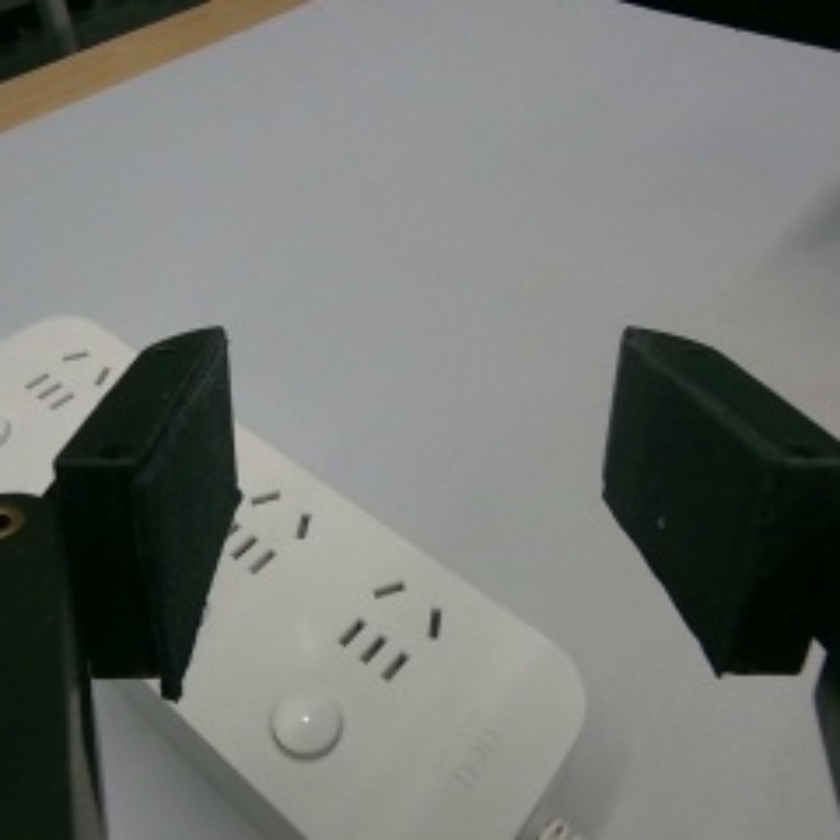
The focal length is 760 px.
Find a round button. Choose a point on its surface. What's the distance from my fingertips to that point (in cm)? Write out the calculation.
Where the fingertips would meet: pixel (439, 434), depth: about 11.2 cm
Round button: pixel (306, 712), depth: about 16.1 cm
Forward = object depth - fingertip depth = 16.1 - 11.2 = 4.9 cm
Right of the fingertips: about -2.4 cm
Down from the fingertips: about 6.0 cm
Distance = sqrt(forward^2 + right^2 + down^2) = sqrt(4.9^2 + (-2.4)^2 + 6.0^2) = 8.1 cm
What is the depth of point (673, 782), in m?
0.183
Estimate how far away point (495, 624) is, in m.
0.178
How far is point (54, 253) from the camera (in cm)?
33.1
